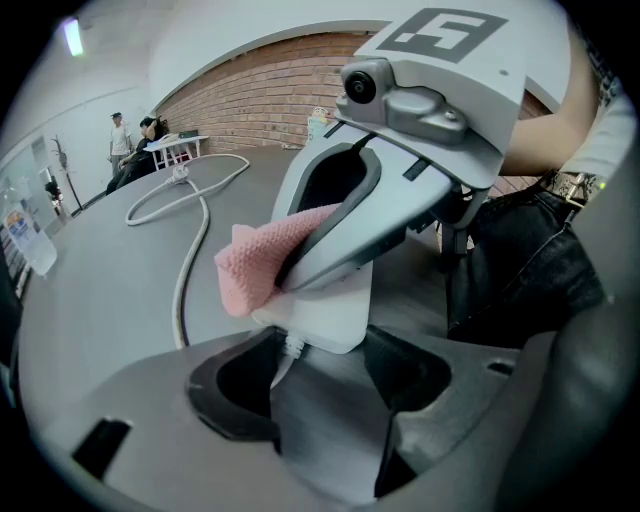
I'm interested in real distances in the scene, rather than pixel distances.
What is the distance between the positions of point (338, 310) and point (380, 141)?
0.11 metres

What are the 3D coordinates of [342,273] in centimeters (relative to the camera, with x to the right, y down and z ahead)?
(1.4, 1.3, 9.2)

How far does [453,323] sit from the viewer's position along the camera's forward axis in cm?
12.4

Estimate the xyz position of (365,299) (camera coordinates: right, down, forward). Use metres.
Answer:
(0.027, 0.027, 0.084)

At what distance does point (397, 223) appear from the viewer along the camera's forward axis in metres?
0.07

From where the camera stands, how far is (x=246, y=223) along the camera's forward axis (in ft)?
0.63

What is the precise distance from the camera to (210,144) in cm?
120.9

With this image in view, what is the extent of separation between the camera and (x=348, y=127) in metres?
0.10

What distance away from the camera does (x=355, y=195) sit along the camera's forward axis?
87 mm

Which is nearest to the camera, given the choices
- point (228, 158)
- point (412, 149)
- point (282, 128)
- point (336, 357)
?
point (412, 149)

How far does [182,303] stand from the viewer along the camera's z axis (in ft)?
0.33

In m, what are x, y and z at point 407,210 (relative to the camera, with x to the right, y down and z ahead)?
(0.047, -0.023, 0.072)

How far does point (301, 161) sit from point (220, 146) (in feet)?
5.72

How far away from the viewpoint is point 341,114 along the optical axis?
10.0 centimetres

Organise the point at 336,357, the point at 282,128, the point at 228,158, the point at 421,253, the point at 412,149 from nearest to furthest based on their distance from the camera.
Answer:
the point at 412,149 → the point at 336,357 → the point at 421,253 → the point at 228,158 → the point at 282,128

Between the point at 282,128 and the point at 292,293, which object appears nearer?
the point at 292,293

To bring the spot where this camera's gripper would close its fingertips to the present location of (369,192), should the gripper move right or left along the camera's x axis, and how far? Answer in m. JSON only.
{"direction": "right", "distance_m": 0.021}

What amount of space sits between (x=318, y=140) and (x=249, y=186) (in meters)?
0.23

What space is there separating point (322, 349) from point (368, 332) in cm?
5.2

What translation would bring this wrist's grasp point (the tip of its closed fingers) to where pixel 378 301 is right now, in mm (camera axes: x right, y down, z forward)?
(50, -5, 31)

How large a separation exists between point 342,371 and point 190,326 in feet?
0.40

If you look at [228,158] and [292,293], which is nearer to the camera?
[292,293]

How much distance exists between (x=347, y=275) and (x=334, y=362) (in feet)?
0.22

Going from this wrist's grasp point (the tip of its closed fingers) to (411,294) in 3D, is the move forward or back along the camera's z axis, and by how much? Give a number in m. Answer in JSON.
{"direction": "forward", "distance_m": 0.043}

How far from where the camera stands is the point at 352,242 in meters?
0.08

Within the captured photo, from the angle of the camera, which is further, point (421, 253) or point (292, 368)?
point (421, 253)

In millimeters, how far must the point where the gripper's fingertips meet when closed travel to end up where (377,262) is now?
104
